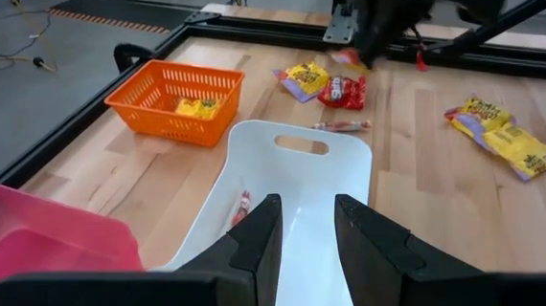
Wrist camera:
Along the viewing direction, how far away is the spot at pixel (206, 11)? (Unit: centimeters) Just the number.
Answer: 68.3
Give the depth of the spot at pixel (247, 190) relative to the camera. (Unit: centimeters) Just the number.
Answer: 34.9
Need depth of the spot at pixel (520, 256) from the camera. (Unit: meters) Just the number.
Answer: 0.288
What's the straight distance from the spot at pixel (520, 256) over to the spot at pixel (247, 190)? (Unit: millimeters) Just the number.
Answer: 278
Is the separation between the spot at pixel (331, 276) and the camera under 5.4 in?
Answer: No.
